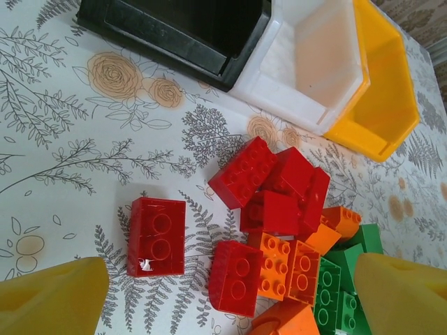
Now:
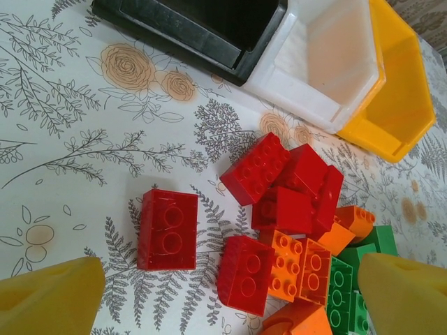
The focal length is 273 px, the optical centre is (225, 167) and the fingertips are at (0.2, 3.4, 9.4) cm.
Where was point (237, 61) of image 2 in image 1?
[223, 67]
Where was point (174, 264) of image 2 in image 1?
[163, 270]
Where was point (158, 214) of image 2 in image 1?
[146, 221]
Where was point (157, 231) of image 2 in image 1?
[146, 237]
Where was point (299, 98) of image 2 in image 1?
[286, 102]
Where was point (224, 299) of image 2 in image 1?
[215, 303]
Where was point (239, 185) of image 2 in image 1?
[226, 189]
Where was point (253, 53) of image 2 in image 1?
[238, 59]
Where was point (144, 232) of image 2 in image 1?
[134, 239]
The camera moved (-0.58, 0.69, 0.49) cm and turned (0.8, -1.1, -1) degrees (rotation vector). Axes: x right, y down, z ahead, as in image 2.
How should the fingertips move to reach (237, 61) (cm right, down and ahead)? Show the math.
Match in image 1: (223, 67)
Lens distortion: small, but there's too little parallax to triangulate reliably
Depth by eye ≈ 21.5 cm
Right of the camera ≈ 0.9 cm
Down from the camera ≈ -8.5 cm
Offset = (right, down, depth) - fingertips = (0.9, -8.5, 21.5) - (0.2, 3.4, 9.4) = (0.7, -11.9, 12.1) cm
Between the fingers? no
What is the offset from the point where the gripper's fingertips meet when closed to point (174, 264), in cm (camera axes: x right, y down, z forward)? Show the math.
Match in image 1: (163, 270)
Lens distortion: small
Corrected for the turn = (163, 270) rotated by (-0.8, 1.1, 1) degrees = (166, 273)
Parallax in y = 273 - 264 = 9 px, too small to triangulate
Depth by eye ≈ 16.3 cm
Right of the camera = (x - centre x) × depth / focal length = (174 - 225) × 16.3 / 273 = -3.0 cm
Down from the camera = (y - centre y) × depth / focal length = (264 - 167) × 16.3 / 273 = 5.8 cm
Offset = (right, down, depth) - fingertips = (-3.0, 5.8, 16.3) - (0.2, 3.4, 9.4) = (-3.2, 2.4, 6.9) cm
Between the fingers? no
